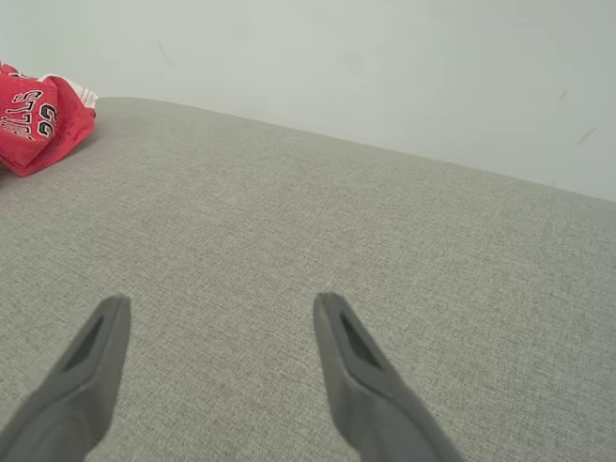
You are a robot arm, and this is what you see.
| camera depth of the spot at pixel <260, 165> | 37.9 centimetres |
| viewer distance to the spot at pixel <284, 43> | 65.4 centimetres |
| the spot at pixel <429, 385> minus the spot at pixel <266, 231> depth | -9.4 centimetres |
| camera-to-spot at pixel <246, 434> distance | 17.6 centimetres |
